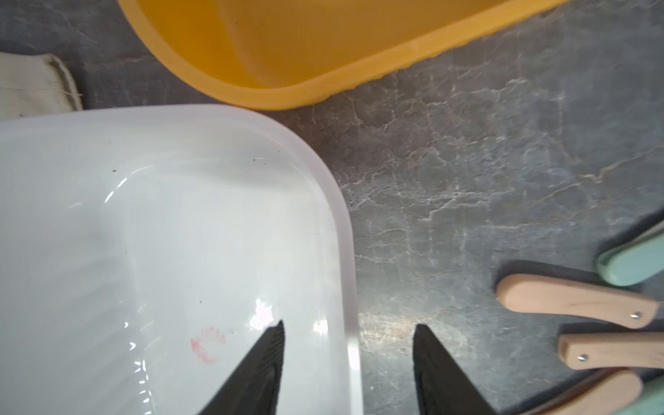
Which has more distance from the camera: the spot at pixel column 157, row 277 or the yellow box @ column 290, row 95? spot at pixel column 157, row 277
Which has more distance from the camera: the spot at pixel column 140, row 202 or the spot at pixel column 246, row 94? spot at pixel column 140, row 202
i need the depth for the spot at pixel column 190, row 165
Measure in cm. Digits only. 15.4
What's the length of the vector from the spot at pixel column 95, row 253 to the spot at pixel column 609, row 187? Measure in cm. Digits only. 31.7
From the spot at pixel column 140, row 202, how far is the yellow box @ column 290, row 95? Measure in cm. Digits only. 13.4
From the camera, how far is the spot at pixel column 95, row 253? Measure in cm. Digits only. 15.7
Under 30 centimeters from the camera, the spot at pixel column 609, row 187? Write 1 for yes and 0 for no. 1
What depth would a depth sensor at the camera report for the spot at pixel column 591, row 221? Measure in cm. Digits only. 15.3
